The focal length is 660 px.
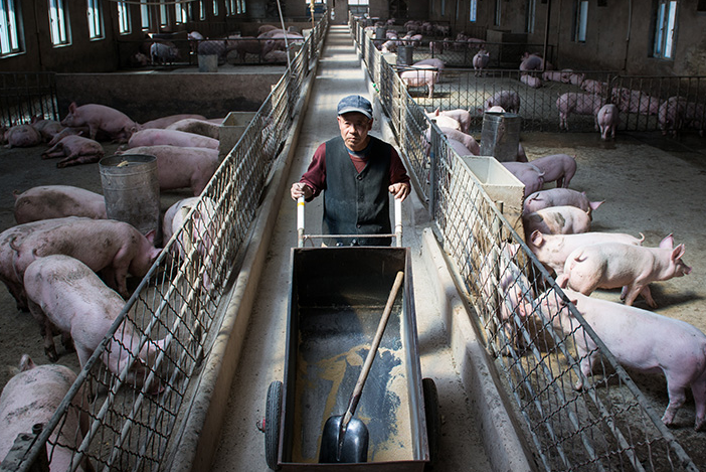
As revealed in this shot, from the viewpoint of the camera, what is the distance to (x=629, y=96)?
14.0 metres

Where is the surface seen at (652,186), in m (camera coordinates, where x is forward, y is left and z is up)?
(9.54, -4.33, 0.71)

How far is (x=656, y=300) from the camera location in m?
6.01

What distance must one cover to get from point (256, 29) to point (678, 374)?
32220 millimetres

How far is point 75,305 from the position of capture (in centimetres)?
458

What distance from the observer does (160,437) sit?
3.12m

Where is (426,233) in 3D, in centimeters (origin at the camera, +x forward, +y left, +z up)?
(577, -65, 2)

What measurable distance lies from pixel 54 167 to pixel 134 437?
8.01m

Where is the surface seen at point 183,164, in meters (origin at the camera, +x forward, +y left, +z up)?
(8.77, 2.25, 0.95)

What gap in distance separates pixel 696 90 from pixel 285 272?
39.6ft

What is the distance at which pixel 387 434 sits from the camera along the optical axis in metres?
3.47

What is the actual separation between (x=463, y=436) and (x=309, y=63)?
15706 mm

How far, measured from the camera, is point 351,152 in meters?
4.00

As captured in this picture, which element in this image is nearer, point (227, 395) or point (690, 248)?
point (227, 395)

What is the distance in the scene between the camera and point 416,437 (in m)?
2.99

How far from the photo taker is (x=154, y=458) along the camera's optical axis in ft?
9.96

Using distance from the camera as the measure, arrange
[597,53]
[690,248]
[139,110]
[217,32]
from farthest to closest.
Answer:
[217,32] → [597,53] → [139,110] → [690,248]

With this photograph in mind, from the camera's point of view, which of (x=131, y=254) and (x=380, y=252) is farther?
(x=131, y=254)

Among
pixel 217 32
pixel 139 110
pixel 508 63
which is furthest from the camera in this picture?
pixel 217 32

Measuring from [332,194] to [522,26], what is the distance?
25.2 metres

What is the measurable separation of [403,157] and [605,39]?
538 inches

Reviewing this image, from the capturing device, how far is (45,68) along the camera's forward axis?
18.1m

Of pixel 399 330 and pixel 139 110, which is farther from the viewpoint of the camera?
pixel 139 110
